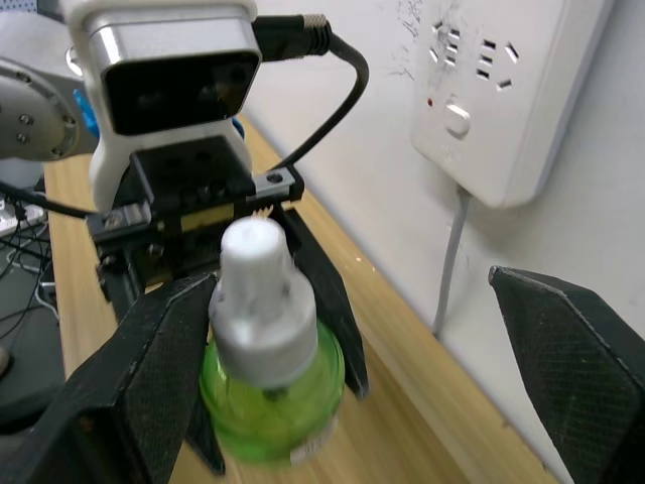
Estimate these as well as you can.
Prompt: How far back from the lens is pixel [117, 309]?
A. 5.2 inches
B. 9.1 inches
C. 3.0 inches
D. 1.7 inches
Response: A

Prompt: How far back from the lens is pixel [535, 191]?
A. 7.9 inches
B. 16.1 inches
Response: A

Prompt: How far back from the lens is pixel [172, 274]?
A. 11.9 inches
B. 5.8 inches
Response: B

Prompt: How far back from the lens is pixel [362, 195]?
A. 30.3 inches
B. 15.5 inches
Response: B

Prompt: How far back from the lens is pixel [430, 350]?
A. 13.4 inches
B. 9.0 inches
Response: A

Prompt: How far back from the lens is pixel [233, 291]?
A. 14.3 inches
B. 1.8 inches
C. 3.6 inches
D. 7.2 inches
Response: C

